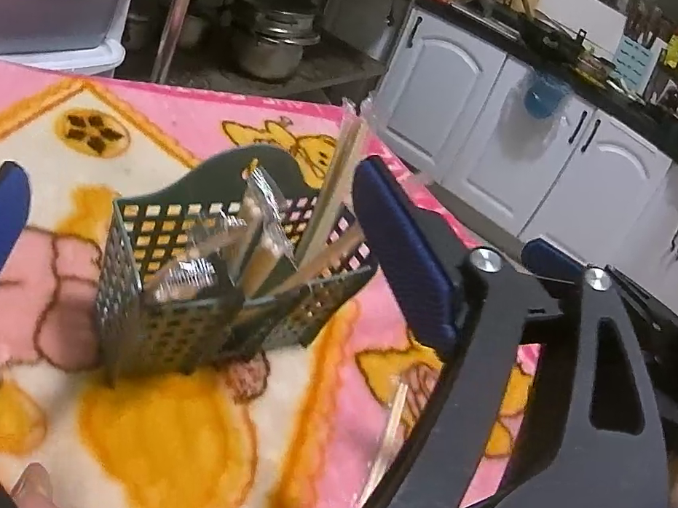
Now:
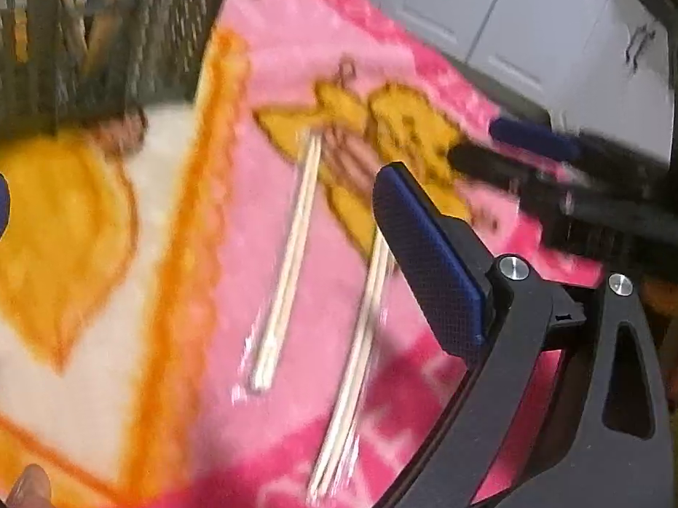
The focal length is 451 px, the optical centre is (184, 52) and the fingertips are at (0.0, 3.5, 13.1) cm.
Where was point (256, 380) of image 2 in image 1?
out of view
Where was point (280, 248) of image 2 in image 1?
[365, 480]
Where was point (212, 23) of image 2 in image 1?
[345, 301]
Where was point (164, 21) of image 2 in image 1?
[308, 301]
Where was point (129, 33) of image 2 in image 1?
[279, 311]
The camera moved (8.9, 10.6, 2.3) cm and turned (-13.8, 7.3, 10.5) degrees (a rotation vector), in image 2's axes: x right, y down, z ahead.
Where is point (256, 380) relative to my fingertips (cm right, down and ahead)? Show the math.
Same point in image 1: out of view, so can't triangulate
Depth by eye: about 17.2 cm
Right of the camera: about 3.5 cm
Down from the camera: about 15.8 cm
From the fingertips = (right, down, depth) - fingertips = (3.5, 15.8, 17.2) - (0.0, 3.5, 13.1) = (3.5, 12.3, 4.1) cm
Would the fingertips close on that exact spot? no
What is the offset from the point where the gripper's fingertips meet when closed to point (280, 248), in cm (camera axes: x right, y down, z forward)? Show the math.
Same point in image 1: (365, 480)
Lens distortion: too large to triangulate
Depth by eye: about 24.5 cm
Right of the camera: about 5.7 cm
Down from the camera: about 11.6 cm
From the fingertips = (right, down, depth) - fingertips = (5.7, 11.6, 24.5) - (0.0, 3.5, 13.1) = (5.7, 8.1, 11.4) cm
Would the fingertips close on that exact spot? no
